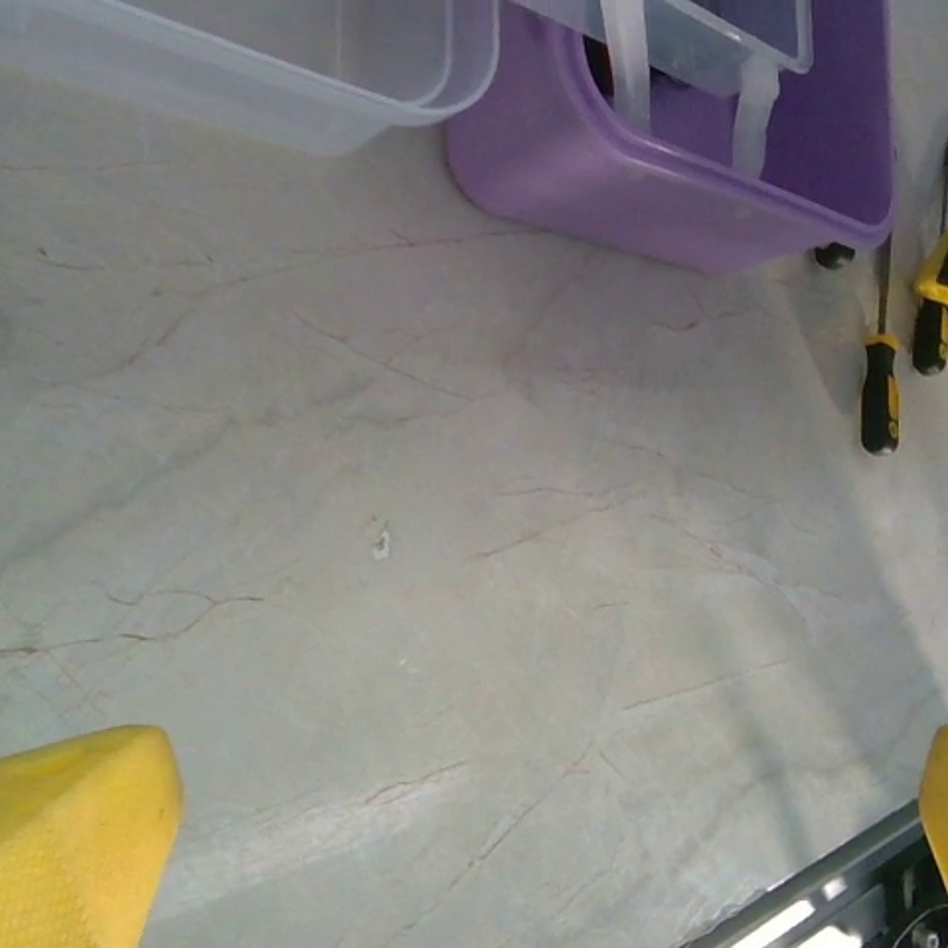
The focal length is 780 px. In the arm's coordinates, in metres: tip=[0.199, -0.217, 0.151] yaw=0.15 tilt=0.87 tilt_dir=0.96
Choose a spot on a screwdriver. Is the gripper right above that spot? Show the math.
Screwdriver: pixel (881, 425)
Going straight down, the gripper lands at: (212, 672)
Error right in the image ≈ 0.295 m
Error up in the image ≈ 0.095 m
Image right, in the arm's axes = (cos(yaw), sin(yaw)) = (cos(0.15), sin(0.15)) = (0.989, 0.149)
Image up, in the arm's axes = (-sin(yaw), cos(yaw)) = (-0.149, 0.989)
Move = error right × image right + error up × image up = 0.295 × (0.989, 0.149) + 0.095 × (-0.149, 0.989) = (0.278, 0.138) m
Goal = tip + move = (0.199, -0.217) + (0.278, 0.138) = (0.477, -0.079) m
Length of the move = √(0.278² + 0.138²) = 0.310 m
Lined up (within 0.02 m)? 0.310 ≥ 0.02, so no
